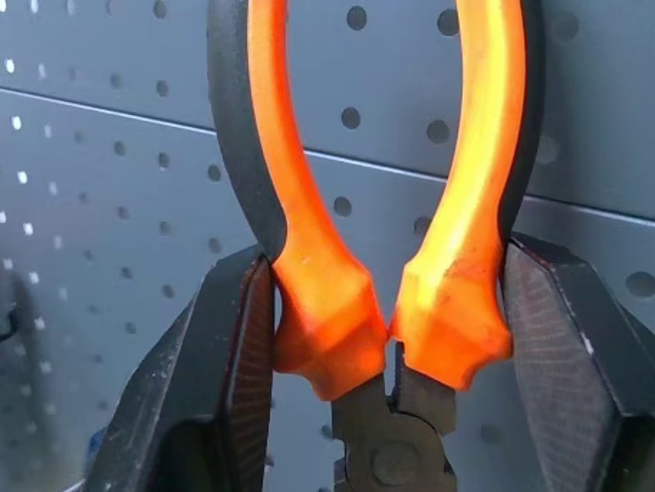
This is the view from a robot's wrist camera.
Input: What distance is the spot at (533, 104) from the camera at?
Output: around 3.3 in
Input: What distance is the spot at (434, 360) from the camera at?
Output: around 3.4 in
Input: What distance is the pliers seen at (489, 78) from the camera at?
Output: around 3.3 in
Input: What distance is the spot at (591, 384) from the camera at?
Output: around 2.6 in
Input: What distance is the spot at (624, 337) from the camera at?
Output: around 2.7 in
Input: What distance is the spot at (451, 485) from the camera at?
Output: around 3.6 in
